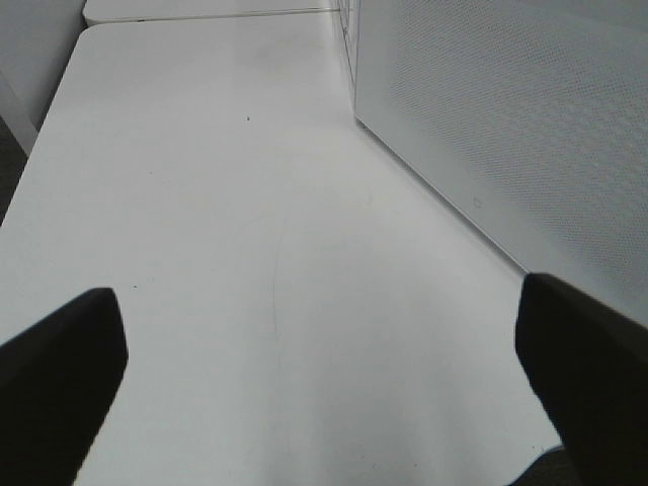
What depth does the camera see the point at column 310, row 83 at, in centimetres? Just the number.
59.8
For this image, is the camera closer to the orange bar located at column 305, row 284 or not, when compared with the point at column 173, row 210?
Not in view
Where in the image do you see the white dotted panel, and how far from the camera (in centimetres)?
column 506, row 120, 35.4 centimeters
